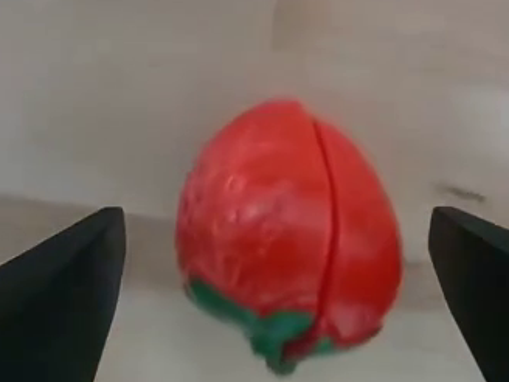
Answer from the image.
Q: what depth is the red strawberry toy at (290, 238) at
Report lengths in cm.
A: Maybe 8 centimetres.
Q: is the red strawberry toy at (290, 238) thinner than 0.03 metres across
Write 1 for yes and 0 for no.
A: 0
